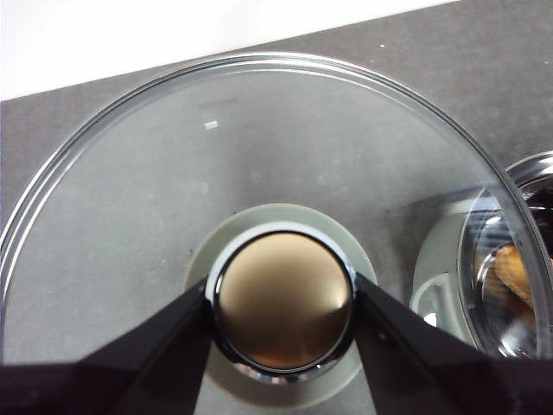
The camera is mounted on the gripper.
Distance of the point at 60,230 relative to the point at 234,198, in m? ~0.219 m
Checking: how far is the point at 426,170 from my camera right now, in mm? ~503 mm
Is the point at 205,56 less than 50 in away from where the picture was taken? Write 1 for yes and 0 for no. 1
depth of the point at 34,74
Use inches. ~21.1 in
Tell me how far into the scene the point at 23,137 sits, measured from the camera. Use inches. ~21.5 in
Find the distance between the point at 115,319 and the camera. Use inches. ~17.6 in
